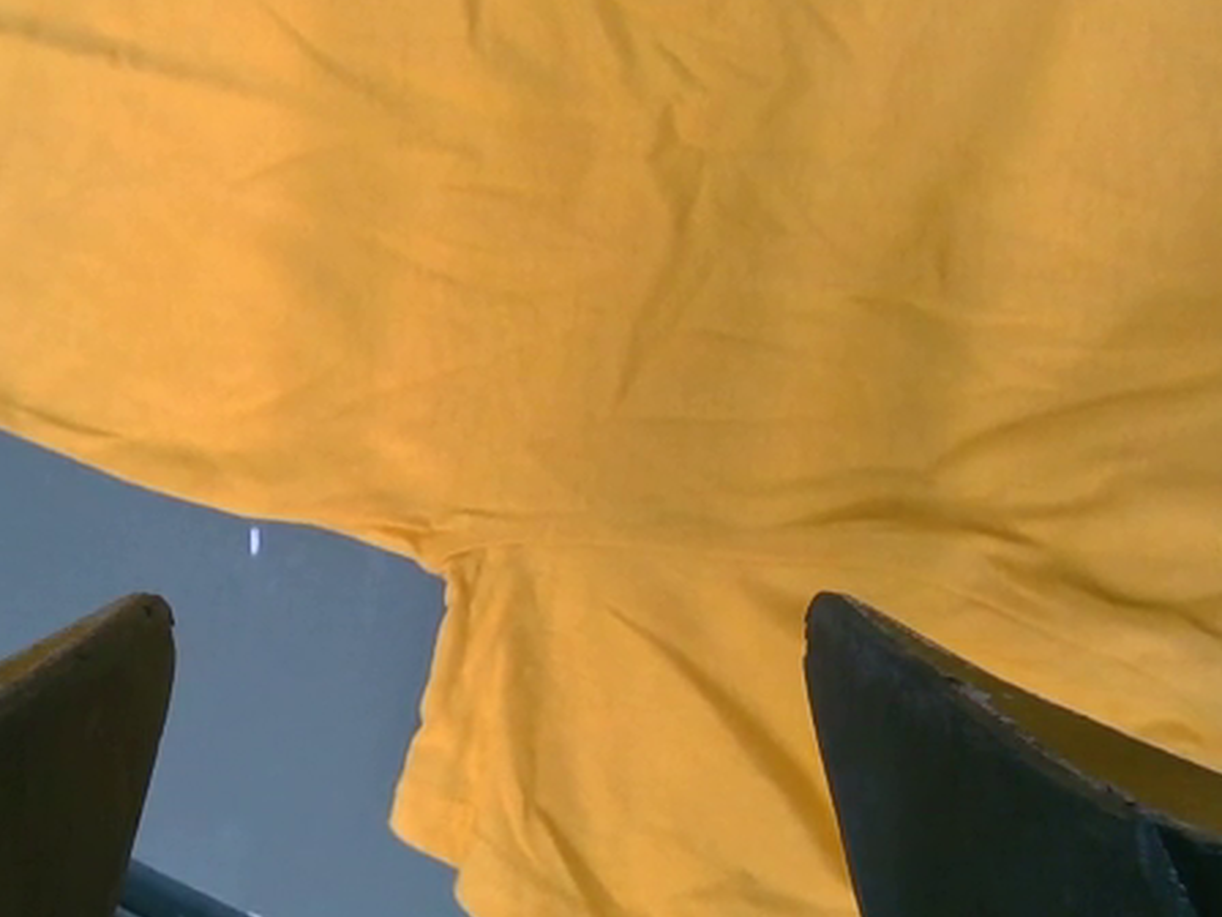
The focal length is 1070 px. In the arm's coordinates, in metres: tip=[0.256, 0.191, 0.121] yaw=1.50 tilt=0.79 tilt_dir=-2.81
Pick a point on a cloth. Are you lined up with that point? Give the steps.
Cloth: pixel (661, 219)
Where the gripper would land if lowered vertically: (656, 493)
Gap right in the picture ≈ 0.000 m
Gap up in the picture ≈ 0.062 m
Picture right, in the arm's axes = (cos(yaw), sin(yaw)) = (cos(1.50), sin(1.50)) = (0.071, 0.997)
Picture up, in the arm's axes = (-sin(yaw), cos(yaw)) = (-0.997, 0.071)
Move = gap right · picture right + gap up · picture up = 0.000 · (0.071, 0.997) + 0.062 · (-0.997, 0.071) = (-0.062, 0.004) m
New position = tip + move = (0.256, 0.191) + (-0.062, 0.004) = (0.194, 0.195) m
Length of the move = √((-0.062)² + 0.004²) = 0.062 m
Lined up (within 0.02 m)? 0.062 ≥ 0.02, so no
